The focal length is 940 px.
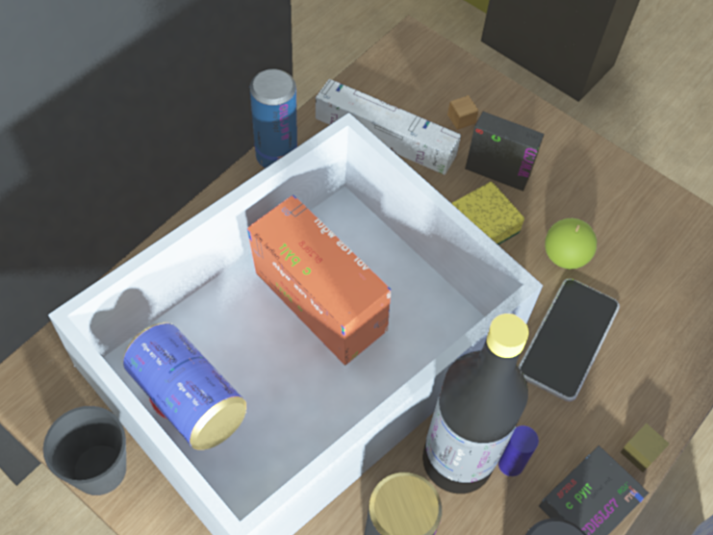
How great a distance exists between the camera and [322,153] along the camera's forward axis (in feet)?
3.524

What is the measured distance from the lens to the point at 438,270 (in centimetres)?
110.9

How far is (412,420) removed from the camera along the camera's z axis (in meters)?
0.978

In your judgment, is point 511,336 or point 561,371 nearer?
point 511,336

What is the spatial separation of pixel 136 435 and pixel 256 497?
0.455 feet

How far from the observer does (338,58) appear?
2.353 metres

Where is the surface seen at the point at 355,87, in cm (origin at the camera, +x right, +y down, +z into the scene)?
(-0.1, -24.1, 125.9)

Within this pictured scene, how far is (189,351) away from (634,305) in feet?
1.724

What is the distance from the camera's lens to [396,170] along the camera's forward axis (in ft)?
3.425

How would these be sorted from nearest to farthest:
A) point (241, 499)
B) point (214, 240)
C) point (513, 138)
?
1. point (241, 499)
2. point (214, 240)
3. point (513, 138)

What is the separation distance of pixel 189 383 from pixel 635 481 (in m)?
0.464

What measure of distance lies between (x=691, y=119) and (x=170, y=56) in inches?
56.47

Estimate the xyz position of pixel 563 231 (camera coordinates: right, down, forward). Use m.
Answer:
(0.239, -0.042, 1.091)

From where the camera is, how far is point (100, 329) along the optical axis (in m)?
0.995

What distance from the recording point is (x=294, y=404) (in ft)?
3.348

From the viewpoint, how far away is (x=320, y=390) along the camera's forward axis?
40.57 inches

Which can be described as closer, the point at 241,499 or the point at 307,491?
the point at 307,491
